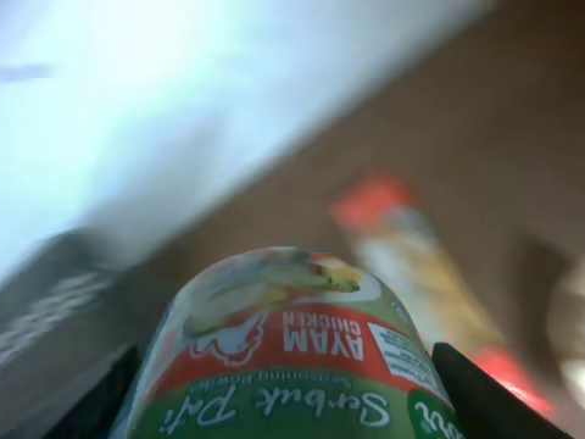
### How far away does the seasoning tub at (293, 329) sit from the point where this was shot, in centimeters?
6.5 cm.

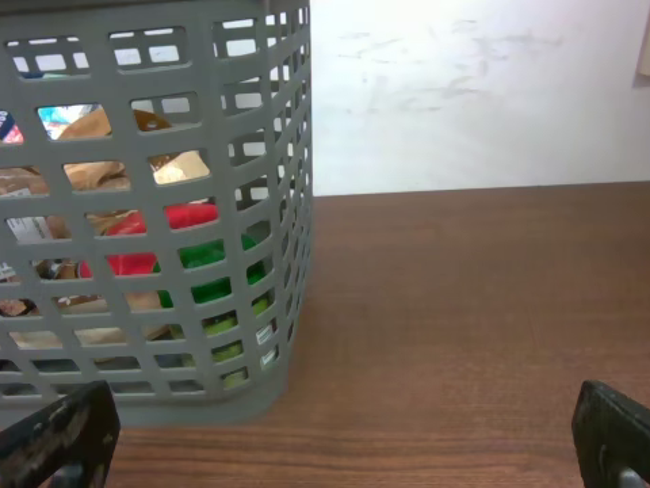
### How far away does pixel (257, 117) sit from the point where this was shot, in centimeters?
20.2 cm.

